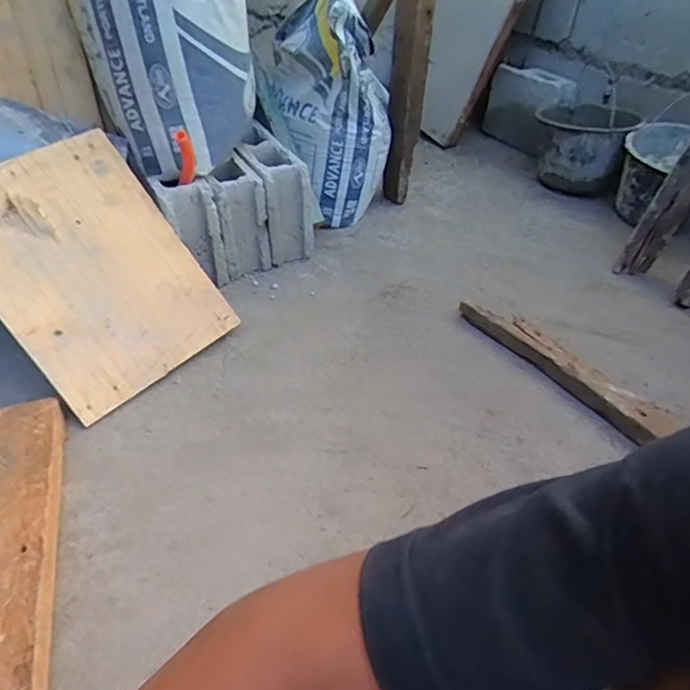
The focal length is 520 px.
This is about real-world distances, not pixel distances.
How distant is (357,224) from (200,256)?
40.9cm

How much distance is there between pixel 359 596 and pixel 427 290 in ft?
3.007

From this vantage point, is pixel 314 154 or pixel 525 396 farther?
pixel 314 154

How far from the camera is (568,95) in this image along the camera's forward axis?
150.9cm

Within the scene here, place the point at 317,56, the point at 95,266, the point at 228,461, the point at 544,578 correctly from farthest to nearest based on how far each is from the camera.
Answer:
1. the point at 317,56
2. the point at 95,266
3. the point at 228,461
4. the point at 544,578

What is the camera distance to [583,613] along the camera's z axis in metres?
0.187

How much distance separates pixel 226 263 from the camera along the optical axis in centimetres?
104.0

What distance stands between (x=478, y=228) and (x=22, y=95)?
965 millimetres

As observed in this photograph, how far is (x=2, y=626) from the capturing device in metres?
0.541

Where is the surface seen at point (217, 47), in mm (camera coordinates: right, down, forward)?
(-212, -493, 870)

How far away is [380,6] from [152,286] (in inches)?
36.37

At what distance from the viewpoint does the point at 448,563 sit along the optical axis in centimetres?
21.0

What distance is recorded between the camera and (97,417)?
0.792 metres

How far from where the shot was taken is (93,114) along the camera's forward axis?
98.7 centimetres

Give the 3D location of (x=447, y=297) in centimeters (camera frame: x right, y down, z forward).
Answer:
(21.1, -9.8, 107.7)

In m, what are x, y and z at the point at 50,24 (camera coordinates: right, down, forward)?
(-0.510, -0.555, 0.908)

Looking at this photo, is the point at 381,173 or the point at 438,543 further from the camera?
the point at 381,173

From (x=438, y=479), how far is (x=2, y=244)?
2.382ft

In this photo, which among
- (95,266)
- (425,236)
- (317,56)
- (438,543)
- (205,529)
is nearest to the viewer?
(438,543)

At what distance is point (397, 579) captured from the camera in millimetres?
218

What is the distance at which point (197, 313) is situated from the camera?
2.980 ft

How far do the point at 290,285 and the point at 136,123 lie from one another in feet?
1.302
